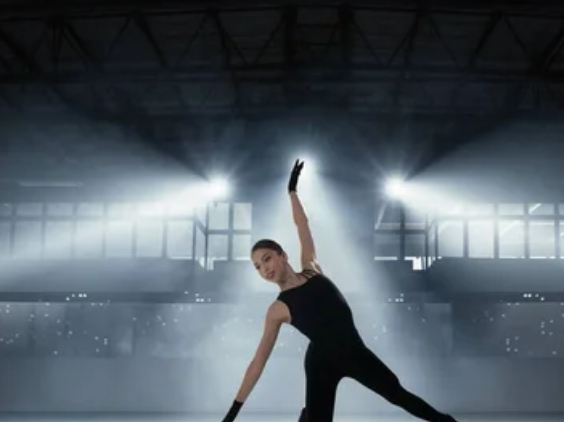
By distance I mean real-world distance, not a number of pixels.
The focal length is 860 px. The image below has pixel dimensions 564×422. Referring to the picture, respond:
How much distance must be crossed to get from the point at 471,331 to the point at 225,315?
4861 mm

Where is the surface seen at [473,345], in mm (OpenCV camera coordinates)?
(3731, 2634, 16614)

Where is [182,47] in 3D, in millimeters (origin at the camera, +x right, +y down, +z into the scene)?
(-1620, -2674, 14123)

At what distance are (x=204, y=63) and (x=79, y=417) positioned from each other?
6144mm

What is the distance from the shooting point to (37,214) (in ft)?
81.2

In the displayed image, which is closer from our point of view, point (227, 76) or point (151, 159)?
point (227, 76)

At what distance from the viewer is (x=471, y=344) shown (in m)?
16.6

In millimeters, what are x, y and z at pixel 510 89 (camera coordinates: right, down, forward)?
(4302, -2304, 16016)

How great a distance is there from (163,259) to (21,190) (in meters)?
4.19

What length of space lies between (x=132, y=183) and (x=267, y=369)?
737cm

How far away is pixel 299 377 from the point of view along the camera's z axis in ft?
45.6

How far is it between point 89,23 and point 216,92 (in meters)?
4.08

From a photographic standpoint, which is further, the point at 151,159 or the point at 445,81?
the point at 151,159

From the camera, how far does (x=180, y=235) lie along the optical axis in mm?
32080

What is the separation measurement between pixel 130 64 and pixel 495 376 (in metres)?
8.04

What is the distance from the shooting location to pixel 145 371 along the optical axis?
14112mm

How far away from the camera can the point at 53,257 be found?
24.1 m

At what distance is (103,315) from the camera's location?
16763mm

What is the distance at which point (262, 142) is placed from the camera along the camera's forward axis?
16352 millimetres

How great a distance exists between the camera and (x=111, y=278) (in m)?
23.4

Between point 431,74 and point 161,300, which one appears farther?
point 161,300
